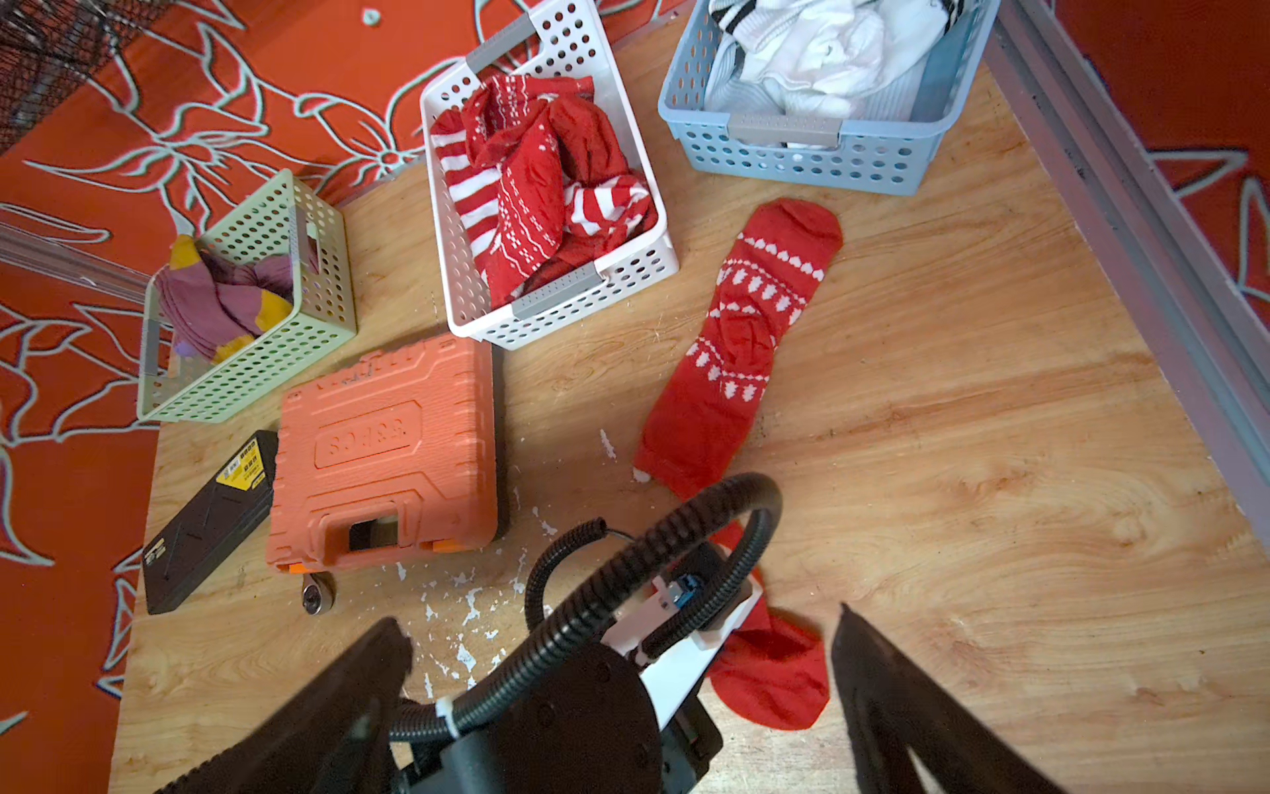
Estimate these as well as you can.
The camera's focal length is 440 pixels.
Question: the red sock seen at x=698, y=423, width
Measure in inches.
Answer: approximately 2.6 inches

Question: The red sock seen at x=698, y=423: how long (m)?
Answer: approximately 0.256 metres

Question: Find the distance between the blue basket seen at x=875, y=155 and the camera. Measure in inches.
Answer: approximately 12.8 inches

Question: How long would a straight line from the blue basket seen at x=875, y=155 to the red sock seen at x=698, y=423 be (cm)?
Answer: approximately 22.6 centimetres

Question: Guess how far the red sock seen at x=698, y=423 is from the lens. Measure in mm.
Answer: approximately 369 millimetres

